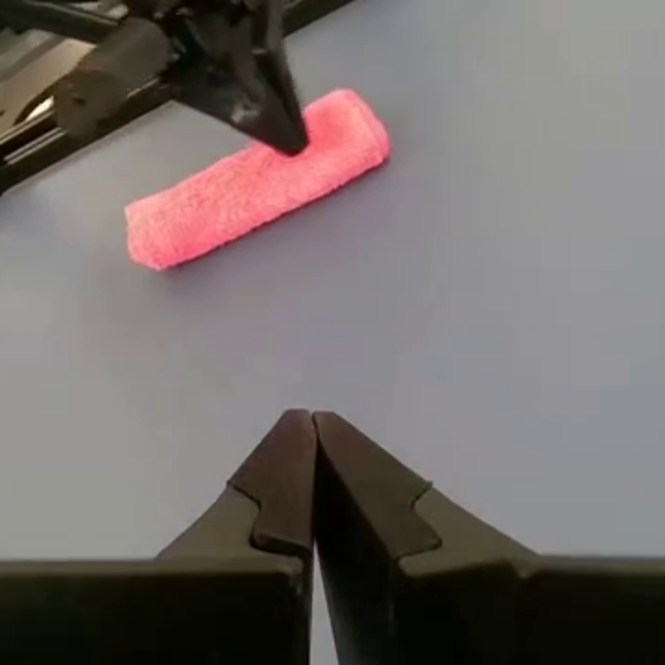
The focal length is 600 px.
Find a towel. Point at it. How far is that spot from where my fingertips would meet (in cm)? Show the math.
Where the fingertips would meet: at (304, 437), depth ≈ 10.9 cm
Towel: at (259, 183), depth ≈ 34.1 cm
Forward = object depth - fingertip depth = 34.1 - 10.9 = 23.2 cm
Right of the fingertips ≈ -0.3 cm
Down from the fingertips ≈ -10.5 cm
Total distance = sqrt(forward^2 + right^2 + down^2) = sqrt(23.2^2 + (-0.3)^2 + (-10.5)^2) = 25.5 cm
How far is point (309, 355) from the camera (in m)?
0.29
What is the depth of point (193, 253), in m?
0.36
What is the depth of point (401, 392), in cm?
25.8
